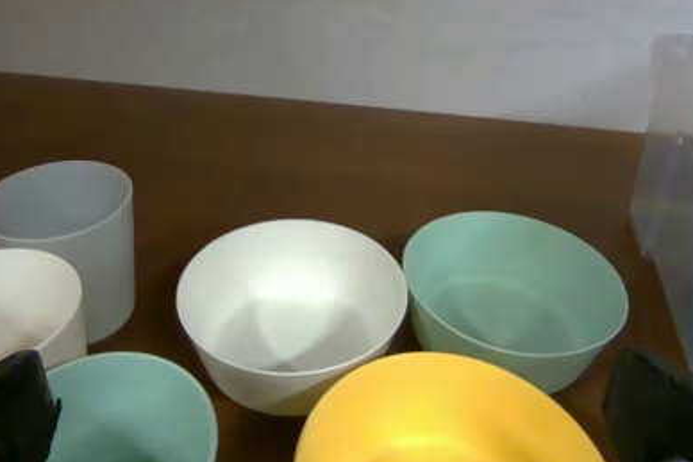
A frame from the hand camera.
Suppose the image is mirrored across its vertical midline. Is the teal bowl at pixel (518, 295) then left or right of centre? left
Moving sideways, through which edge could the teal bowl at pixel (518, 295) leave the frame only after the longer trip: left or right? left
